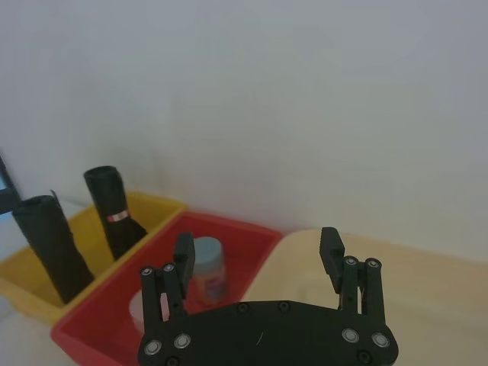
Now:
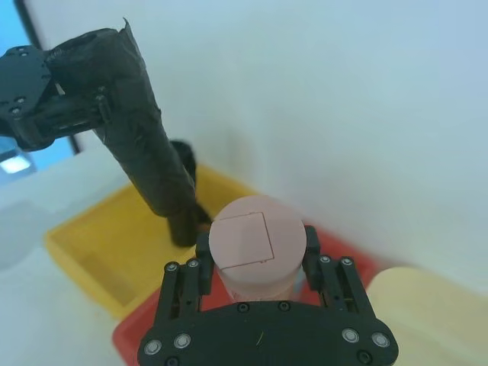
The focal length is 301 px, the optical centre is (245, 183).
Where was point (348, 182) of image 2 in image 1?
[244, 171]
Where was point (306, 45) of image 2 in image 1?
[183, 71]
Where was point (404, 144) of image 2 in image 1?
[268, 128]
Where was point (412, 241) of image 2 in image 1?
[303, 206]
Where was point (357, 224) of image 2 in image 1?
[263, 205]
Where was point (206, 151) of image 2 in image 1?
[134, 178]
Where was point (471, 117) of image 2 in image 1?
[297, 97]
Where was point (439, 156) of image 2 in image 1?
[291, 131]
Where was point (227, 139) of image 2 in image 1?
[148, 163]
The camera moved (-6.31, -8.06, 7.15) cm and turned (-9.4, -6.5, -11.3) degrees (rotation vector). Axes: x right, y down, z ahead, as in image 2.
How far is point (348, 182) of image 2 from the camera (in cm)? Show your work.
Match in image 1: (244, 171)
Lens distortion: small
Without the rotation = (244, 171) rotated by (9.4, 6.5, 11.3) degrees = (286, 124)
Disparity in x = 286 - 348 = -62 px
Pixels from centre = 286 - 245 = 41 px
Depth = (focal length · move right - pixels from centre · move ahead) / disparity = (301 · (-6.31) - 41 · 7.15) / (-62) = (-1899.31 - 293.15) / (-62) = -2192.46 / (-62) = 35.4 cm
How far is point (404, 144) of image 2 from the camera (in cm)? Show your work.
Match in image 1: (268, 128)
Lens distortion: small
Without the rotation = (268, 128) rotated by (9.4, 6.5, 11.3) degrees = (321, 83)
Disparity in x = 321 - 404 = -83 px
Pixels from centre = 321 - 245 = 76 px
Depth = (focal length · move right - pixels from centre · move ahead) / disparity = (301 · (-6.31) - 76 · 7.15) / (-83) = (-1899.31 - 543.4) / (-83) = -2442.71 / (-83) = 29.4 cm
